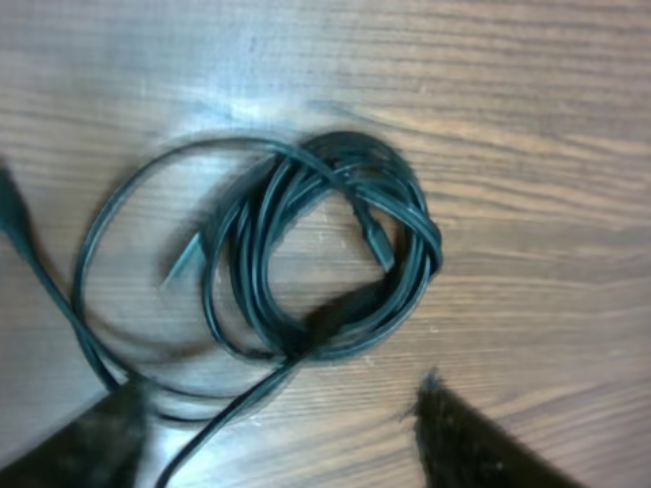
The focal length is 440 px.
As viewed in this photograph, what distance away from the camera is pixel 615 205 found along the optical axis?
0.297 metres

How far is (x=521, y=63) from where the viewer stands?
24.9cm

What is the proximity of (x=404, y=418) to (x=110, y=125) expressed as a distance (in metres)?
0.221

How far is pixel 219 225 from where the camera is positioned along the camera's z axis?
0.198 meters

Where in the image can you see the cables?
(423, 244)

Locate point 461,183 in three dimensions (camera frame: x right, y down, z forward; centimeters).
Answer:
(7.4, -3.3, 24.8)

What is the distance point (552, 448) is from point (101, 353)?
30.2 centimetres

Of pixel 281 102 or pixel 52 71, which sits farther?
pixel 281 102

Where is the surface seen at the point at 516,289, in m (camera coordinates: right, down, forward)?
(0.115, 0.028, 0.277)

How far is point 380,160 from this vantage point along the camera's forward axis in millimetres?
220

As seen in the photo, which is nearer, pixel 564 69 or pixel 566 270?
pixel 564 69

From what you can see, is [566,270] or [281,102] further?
[566,270]

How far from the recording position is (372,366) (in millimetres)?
247

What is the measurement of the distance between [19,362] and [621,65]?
36.1 centimetres

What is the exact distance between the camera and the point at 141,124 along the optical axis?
0.180m

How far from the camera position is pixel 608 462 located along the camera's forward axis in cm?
34.4

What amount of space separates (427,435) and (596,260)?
26.2 cm

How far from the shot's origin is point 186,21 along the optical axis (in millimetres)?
180
